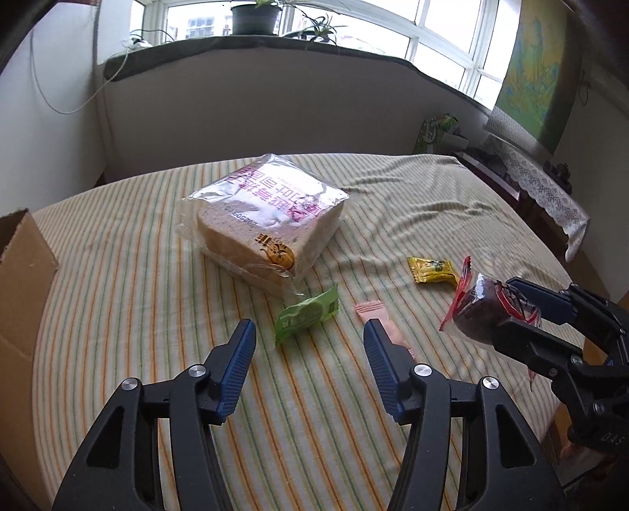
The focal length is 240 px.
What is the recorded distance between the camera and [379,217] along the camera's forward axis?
225mm

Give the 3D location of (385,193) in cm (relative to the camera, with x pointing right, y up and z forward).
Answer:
(8.6, 7.8, 25.8)

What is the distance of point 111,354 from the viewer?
0.101 metres

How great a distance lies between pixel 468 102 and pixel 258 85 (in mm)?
881

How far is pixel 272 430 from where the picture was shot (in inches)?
3.80

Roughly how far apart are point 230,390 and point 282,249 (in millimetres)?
79

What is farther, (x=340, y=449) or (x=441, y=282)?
(x=441, y=282)

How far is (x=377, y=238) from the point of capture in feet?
0.673

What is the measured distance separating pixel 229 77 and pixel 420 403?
69.5 cm

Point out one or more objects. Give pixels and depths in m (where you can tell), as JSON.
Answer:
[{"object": "lace-covered side table", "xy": [530, 181]}, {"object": "yellow candy", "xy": [432, 269], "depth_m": 0.180}, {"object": "cardboard box", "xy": [21, 283]}, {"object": "pink wrapper", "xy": [377, 314]}, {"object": "green snack packet", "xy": [307, 312], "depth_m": 0.128}]

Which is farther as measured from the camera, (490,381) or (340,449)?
(340,449)

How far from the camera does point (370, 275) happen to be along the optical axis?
0.574 ft

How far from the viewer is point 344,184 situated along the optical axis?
0.258 metres

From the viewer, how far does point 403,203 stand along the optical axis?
25.2 cm

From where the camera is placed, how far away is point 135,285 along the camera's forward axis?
136mm

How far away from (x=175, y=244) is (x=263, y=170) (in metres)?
0.090

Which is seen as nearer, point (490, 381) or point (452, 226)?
point (490, 381)

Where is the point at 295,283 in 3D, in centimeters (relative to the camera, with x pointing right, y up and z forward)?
(-0.8, -1.2, 13.1)
